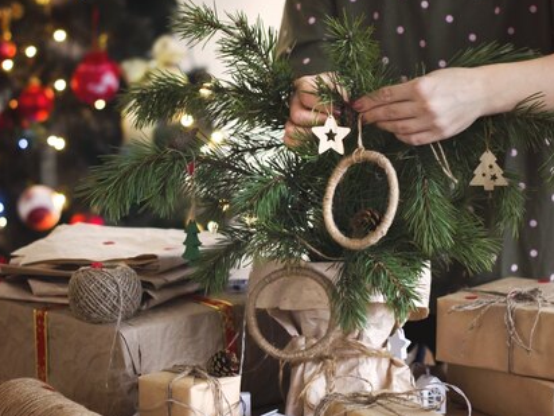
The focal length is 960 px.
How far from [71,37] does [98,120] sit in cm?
23

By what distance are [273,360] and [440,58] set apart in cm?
44

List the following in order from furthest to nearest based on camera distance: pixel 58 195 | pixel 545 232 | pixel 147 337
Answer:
pixel 58 195, pixel 545 232, pixel 147 337

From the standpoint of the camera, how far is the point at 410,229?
847mm

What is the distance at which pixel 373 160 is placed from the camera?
2.73 ft

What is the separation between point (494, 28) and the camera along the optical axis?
46.6 inches

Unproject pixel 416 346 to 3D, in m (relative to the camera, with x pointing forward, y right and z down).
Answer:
(1.15, 0.17, 0.17)

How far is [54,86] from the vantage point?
98.7 inches

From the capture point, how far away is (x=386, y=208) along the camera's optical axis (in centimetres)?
86

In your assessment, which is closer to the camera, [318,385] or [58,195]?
[318,385]

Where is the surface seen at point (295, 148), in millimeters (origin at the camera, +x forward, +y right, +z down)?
(870, 16, -54)

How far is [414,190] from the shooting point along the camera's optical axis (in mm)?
859

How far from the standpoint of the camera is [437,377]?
3.36 ft

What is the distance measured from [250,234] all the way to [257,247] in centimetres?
3

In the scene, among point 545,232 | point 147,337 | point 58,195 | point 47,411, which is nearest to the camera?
point 47,411

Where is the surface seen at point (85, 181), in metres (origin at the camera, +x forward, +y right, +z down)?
(0.94, -0.19, -0.03)

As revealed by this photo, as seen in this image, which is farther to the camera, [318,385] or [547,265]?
[547,265]

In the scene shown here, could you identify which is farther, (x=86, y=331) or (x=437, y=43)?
(x=437, y=43)

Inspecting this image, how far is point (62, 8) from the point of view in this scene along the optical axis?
2495 millimetres

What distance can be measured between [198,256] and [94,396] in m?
0.18

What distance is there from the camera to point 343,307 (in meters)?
0.84

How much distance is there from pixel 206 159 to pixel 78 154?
1656 millimetres

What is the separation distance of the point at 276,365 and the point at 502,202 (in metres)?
0.30
